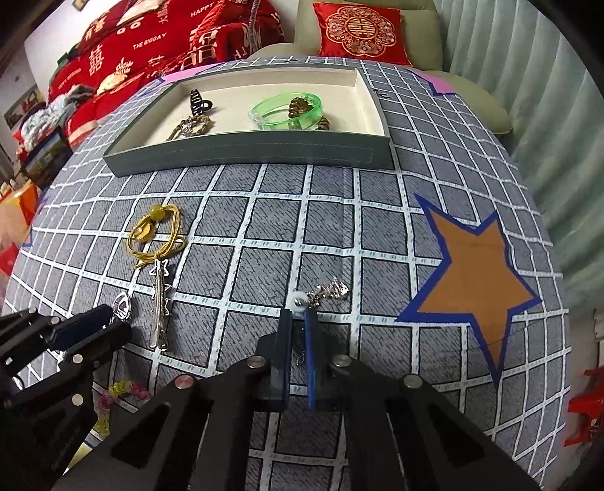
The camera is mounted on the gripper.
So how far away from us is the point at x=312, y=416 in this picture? 10.4 cm
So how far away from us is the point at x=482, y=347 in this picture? 11.2 cm
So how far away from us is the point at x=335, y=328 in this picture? 12.8 cm
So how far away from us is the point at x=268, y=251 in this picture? 15.0 cm
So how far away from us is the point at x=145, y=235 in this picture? 15.5 cm
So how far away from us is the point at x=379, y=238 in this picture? 15.2 cm
